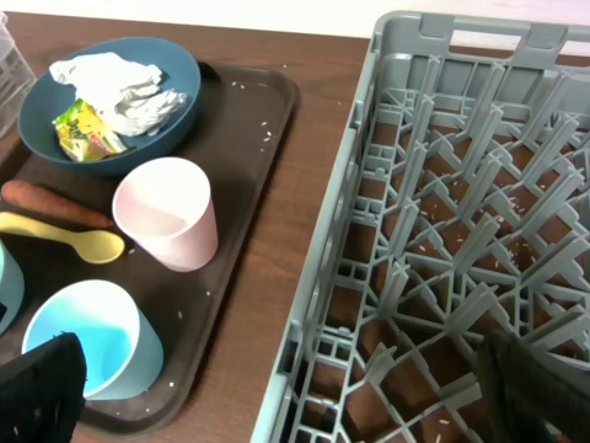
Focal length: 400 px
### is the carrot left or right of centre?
Left.

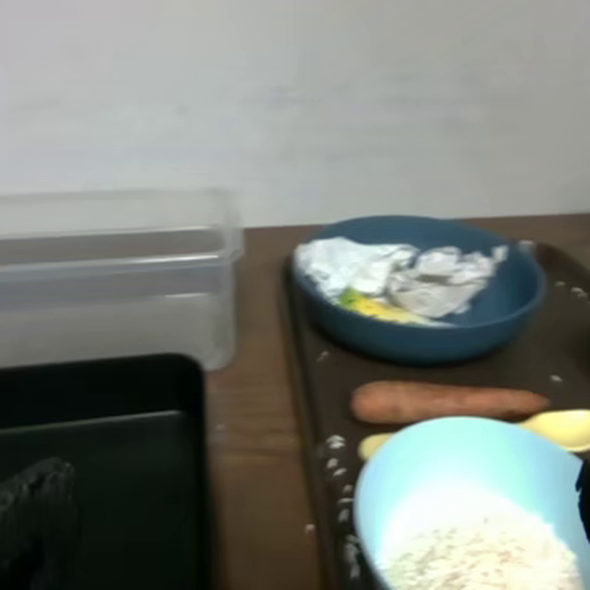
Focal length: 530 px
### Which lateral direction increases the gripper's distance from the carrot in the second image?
Left.

